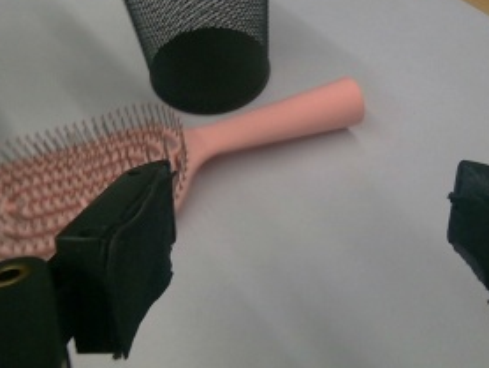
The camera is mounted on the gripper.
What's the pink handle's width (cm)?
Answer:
2.1 centimetres
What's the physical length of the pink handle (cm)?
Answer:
9.4 centimetres
